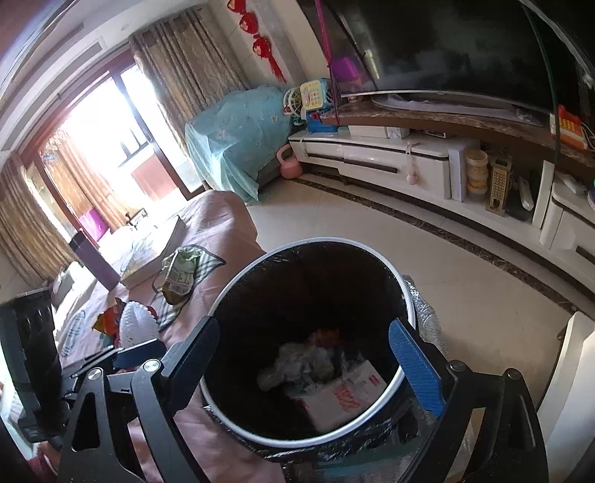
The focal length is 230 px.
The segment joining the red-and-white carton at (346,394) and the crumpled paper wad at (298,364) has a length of 6.5 centimetres.
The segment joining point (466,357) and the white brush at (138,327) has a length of 72.6 centimetres.
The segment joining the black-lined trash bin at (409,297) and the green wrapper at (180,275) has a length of 31.8 centimetres.
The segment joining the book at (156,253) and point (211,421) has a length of 37.3 centimetres.
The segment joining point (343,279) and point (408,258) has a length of 64.1 centimetres.
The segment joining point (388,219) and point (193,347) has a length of 101.5 centimetres.
